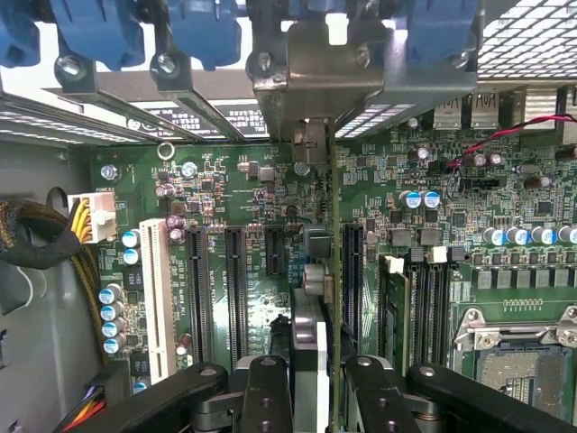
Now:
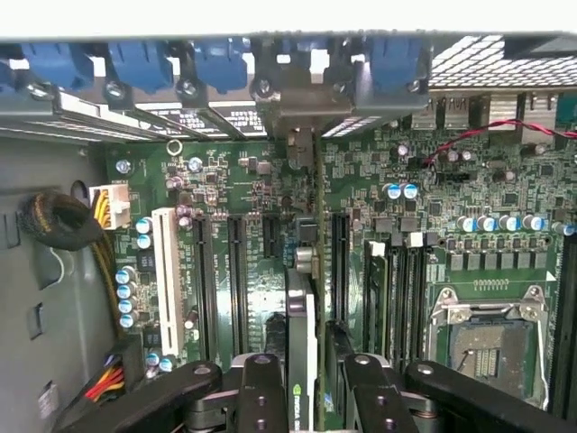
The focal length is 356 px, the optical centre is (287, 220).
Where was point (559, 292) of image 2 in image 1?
out of view
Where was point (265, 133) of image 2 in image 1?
[268, 134]
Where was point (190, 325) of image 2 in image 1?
[183, 350]
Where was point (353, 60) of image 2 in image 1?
[382, 26]
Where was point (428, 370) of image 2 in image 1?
on the gripper
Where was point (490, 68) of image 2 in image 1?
[538, 50]
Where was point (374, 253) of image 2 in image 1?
[392, 270]
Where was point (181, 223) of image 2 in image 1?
[172, 235]
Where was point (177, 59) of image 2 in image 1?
[151, 27]
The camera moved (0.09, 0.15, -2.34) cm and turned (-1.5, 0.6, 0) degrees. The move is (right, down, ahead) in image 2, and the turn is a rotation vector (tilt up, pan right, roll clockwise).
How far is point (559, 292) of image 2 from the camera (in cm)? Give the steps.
Same point in image 1: out of view, so can't triangulate
Depth ≈ 22.1 cm
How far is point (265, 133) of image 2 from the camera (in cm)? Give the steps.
Same point in image 1: (268, 134)
Lens distortion: small
Without the rotation = (268, 134) rotated by (1.5, -0.6, 0) degrees = (264, 124)
Shift in y = 124 - 133 = -9 px, too small to triangulate
Depth ≈ 19.5 cm
